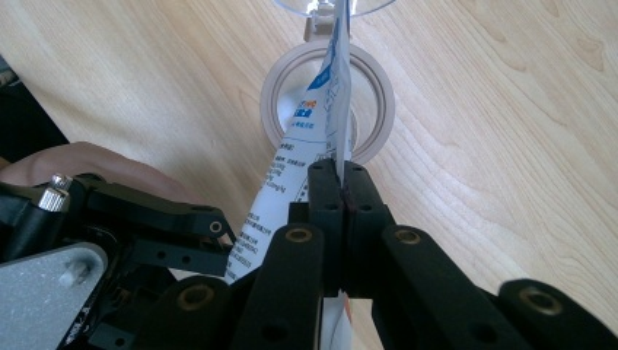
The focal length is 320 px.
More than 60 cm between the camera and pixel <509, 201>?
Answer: No
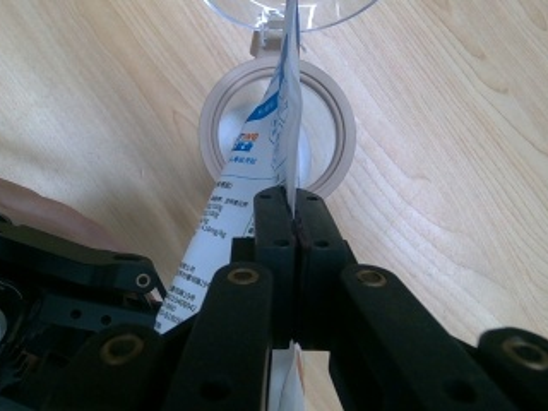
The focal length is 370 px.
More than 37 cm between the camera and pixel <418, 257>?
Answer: No
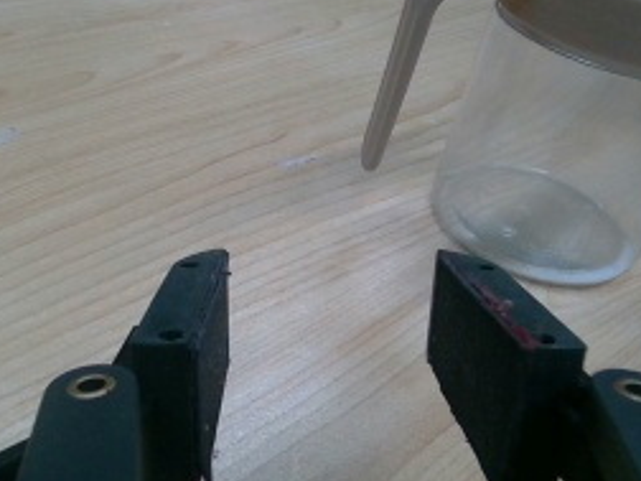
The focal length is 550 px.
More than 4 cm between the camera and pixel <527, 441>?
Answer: Yes
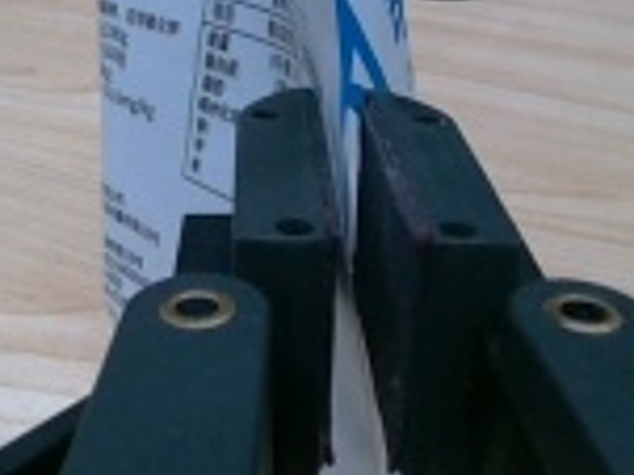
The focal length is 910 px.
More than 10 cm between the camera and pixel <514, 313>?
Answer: No
